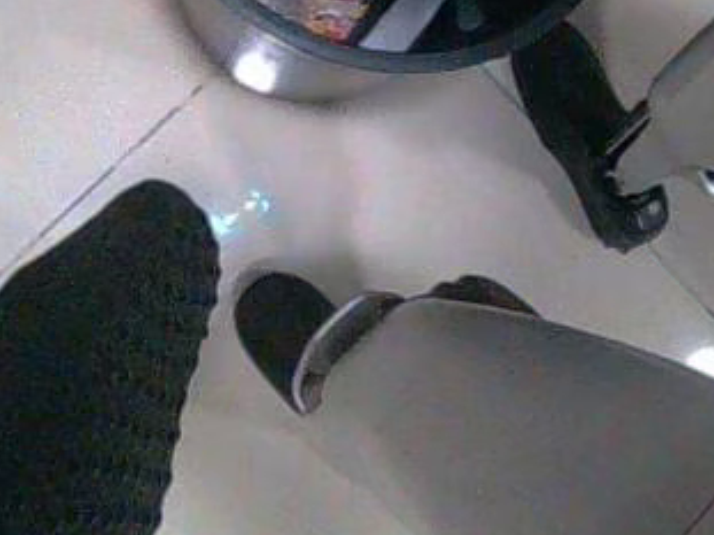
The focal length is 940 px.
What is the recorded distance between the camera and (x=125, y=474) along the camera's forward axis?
78 millimetres

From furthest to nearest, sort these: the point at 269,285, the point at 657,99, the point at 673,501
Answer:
the point at 269,285
the point at 657,99
the point at 673,501

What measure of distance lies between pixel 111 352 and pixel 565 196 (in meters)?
0.614

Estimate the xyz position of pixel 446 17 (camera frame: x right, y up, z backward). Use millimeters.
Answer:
(58, 162, -590)

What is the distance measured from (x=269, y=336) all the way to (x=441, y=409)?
37.8cm

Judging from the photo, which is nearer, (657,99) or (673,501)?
(673,501)

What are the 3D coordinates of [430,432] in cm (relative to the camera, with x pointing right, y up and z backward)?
(1.7, -3.7, -22.0)

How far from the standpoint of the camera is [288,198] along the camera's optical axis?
2.041 ft

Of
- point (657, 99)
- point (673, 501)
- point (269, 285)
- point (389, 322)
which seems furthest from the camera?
point (269, 285)

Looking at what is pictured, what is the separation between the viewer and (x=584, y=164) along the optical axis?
63.9 centimetres

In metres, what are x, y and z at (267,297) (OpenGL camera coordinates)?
(-0.057, -0.018, -0.611)

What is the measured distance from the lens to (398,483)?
23.1cm

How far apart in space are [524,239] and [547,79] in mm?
114

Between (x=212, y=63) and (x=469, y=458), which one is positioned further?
(x=212, y=63)

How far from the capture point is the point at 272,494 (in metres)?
0.609

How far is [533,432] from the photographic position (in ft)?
0.616

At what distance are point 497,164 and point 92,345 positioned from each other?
1.914 feet

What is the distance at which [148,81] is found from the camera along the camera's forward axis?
60.2 centimetres

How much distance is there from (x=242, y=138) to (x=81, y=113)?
0.102 meters

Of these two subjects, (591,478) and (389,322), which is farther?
(389,322)

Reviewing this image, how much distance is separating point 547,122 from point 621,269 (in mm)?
118

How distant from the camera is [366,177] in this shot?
626 millimetres

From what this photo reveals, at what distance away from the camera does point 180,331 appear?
91 millimetres
